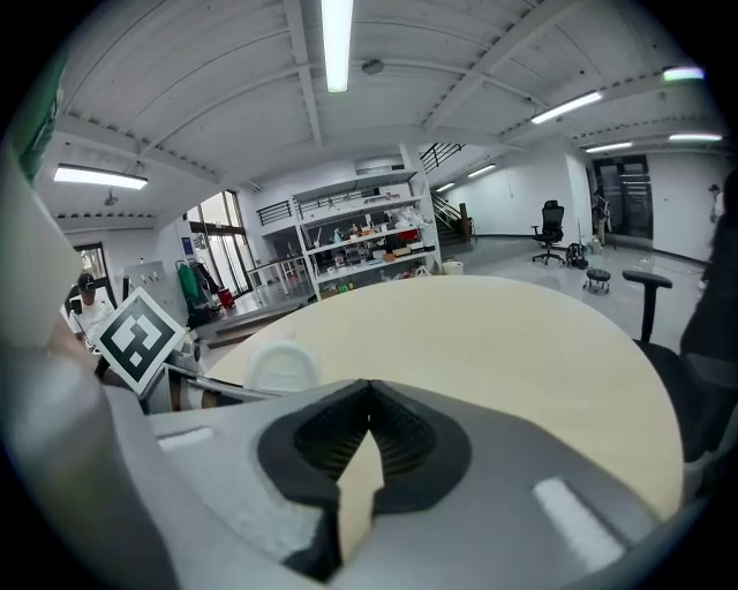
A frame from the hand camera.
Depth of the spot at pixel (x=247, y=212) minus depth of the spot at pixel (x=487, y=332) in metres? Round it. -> The gap is 4.6 meters.
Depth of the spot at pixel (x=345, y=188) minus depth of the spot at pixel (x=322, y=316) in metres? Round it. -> The gap is 1.8 meters.
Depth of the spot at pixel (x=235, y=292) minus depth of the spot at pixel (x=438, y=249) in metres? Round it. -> The gap is 2.5 meters.
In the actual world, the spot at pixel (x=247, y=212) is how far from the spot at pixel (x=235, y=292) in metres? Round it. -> Best guess: 2.8 meters.
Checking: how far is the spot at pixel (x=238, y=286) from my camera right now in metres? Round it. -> Its depth is about 5.1 meters.
